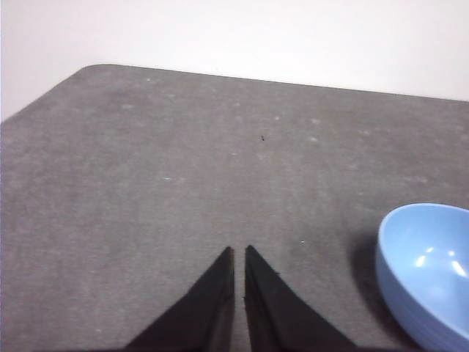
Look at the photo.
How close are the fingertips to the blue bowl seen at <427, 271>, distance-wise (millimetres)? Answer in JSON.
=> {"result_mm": 232}
